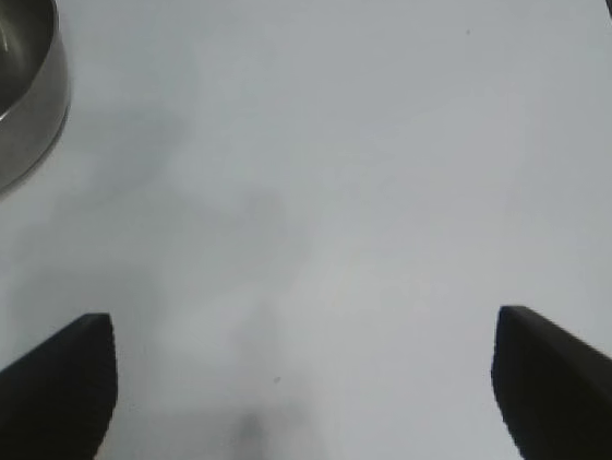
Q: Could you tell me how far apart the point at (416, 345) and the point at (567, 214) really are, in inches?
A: 5.5
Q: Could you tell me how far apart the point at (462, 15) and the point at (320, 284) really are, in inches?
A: 10.6
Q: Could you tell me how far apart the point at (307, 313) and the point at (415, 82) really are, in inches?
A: 8.0
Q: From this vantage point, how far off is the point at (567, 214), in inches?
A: 14.7
